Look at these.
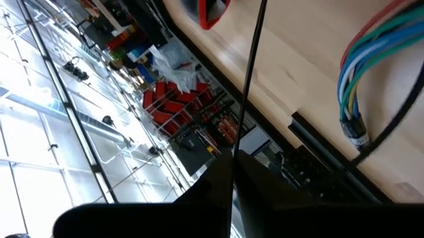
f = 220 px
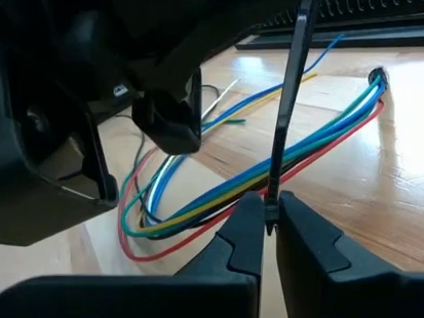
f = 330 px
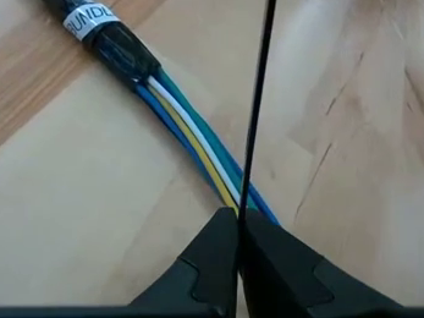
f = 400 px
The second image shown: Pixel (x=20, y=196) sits 0.08 m from the camera.
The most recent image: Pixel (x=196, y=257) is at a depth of 0.07 m.
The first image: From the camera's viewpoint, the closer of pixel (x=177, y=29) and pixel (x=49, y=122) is pixel (x=177, y=29).
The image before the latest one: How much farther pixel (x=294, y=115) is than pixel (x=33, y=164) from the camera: 0.16 m.
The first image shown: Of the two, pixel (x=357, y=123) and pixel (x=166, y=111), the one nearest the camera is pixel (x=357, y=123).
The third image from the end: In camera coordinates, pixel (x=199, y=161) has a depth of 2.99 m.
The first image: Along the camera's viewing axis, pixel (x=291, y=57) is 0.21 m out.
